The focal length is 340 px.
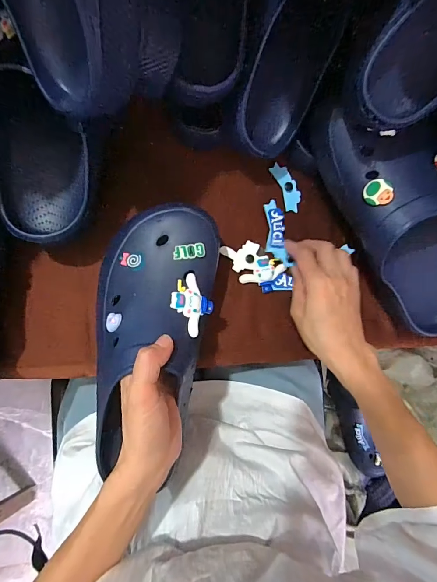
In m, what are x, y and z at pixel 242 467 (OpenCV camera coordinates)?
(0.030, 0.221, 0.426)

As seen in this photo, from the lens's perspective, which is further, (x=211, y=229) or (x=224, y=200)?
(x=224, y=200)

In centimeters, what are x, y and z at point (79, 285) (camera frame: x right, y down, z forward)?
(-16.5, -0.7, 40.4)

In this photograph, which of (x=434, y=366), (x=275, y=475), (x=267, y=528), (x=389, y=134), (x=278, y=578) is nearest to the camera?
(x=278, y=578)

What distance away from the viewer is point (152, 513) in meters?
0.39

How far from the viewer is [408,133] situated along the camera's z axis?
33.4cm

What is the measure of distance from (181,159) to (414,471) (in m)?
0.43

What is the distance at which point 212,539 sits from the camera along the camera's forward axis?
363mm

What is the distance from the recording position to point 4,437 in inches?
38.11

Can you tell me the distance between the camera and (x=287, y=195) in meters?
0.42

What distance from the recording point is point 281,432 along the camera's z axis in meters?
0.47

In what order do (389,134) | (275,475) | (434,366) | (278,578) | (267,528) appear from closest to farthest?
(278,578)
(389,134)
(267,528)
(275,475)
(434,366)

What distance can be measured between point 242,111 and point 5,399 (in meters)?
1.09

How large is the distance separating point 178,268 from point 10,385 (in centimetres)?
99.2

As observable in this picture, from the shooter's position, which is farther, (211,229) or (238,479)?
(238,479)

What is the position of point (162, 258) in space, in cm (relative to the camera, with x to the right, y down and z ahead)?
(-5.4, -3.1, 32.8)

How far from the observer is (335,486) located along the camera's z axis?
46.8 cm

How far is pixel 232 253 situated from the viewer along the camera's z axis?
0.40 m

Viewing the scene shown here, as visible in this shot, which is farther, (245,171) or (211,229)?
(245,171)

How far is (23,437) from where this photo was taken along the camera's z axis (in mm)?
971

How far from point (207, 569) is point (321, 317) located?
24.4 centimetres

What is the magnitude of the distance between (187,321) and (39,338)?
0.19 metres

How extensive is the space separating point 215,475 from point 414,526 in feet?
0.69
